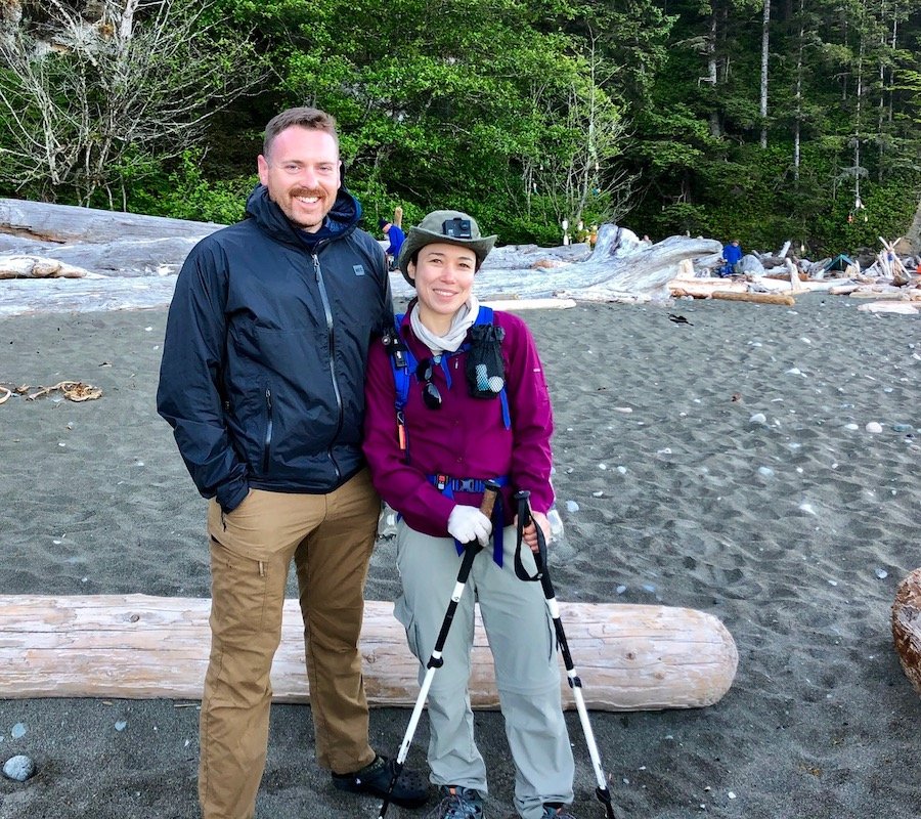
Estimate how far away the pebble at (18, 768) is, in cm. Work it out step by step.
Edges: (1, 769), (35, 769)
Physical size ≈ 13.0 cm
Apparent size = 35 - 1 = 34 px
Focal length ≈ 790 px
Depth = focal length · physical size / apparent size = 790 · 13.0 / 34 = 302.1 cm
